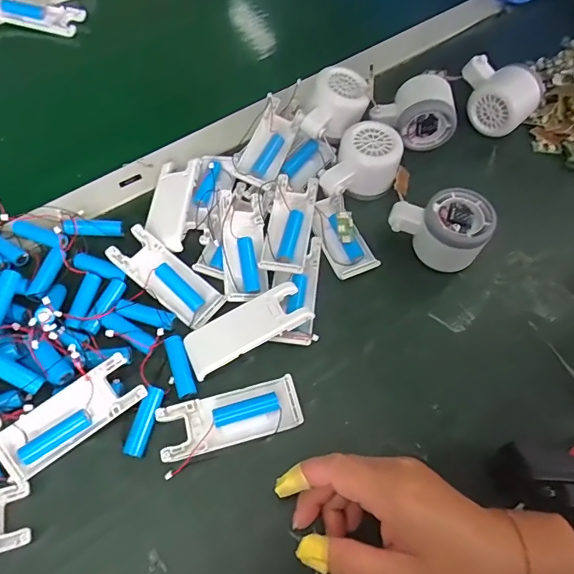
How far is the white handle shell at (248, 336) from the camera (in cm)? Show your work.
Edge pixels: (186, 352), (298, 290)
Physical size: about 10.5 cm
Size in the image = sqrt((298 - 186)^2 + (352 - 290)^2) = 128 px
Focal length: about 440 px
Distance from the camera = focal length * physical size / size in the image = 440 * 10.5 / 128 = 36.1 cm
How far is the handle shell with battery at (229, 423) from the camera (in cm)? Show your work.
Edge pixels: (160, 450), (301, 409)
Physical size: about 11.1 cm
Size in the image = sqrt((301 - 160)^2 + (450 - 409)^2) = 147 px
Distance from the camera = focal length * physical size / size in the image = 440 * 11.1 / 147 = 33.2 cm
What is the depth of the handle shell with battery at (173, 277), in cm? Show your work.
Edge pixels: (111, 246), (203, 325)
Physical size: about 10.4 cm
Size in the image = sqrt((203 - 111)^2 + (325 - 246)^2) = 121 px
Distance from the camera = focal length * physical size / size in the image = 440 * 10.4 / 121 = 37.8 cm
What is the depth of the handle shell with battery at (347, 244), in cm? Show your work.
Edge pixels: (319, 200), (361, 273)
Physical size: about 7.9 cm
Size in the image = sqrt((361 - 319)^2 + (273 - 200)^2) = 84 px
Distance from the camera = focal length * physical size / size in the image = 440 * 7.9 / 84 = 41.4 cm
